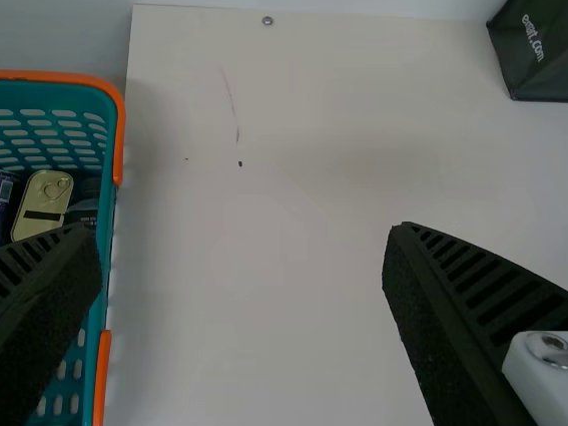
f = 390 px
Which one is more in the foreground, the basket seen at 107,217 or the spot at pixel 195,133? Tell me briefly.
=> The basket seen at 107,217.
